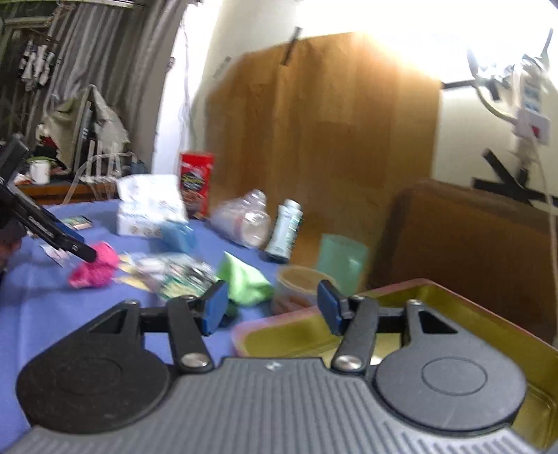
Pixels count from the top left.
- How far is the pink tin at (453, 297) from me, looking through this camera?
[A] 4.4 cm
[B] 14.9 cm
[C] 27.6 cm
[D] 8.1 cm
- C
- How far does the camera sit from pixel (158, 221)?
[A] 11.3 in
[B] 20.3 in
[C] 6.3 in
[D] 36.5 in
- B
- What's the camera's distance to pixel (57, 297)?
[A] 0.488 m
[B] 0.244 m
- B
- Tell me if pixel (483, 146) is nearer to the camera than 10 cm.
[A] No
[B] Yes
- A
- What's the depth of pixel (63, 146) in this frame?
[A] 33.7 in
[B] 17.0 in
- A
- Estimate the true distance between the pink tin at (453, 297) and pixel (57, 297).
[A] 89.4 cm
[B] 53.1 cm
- B
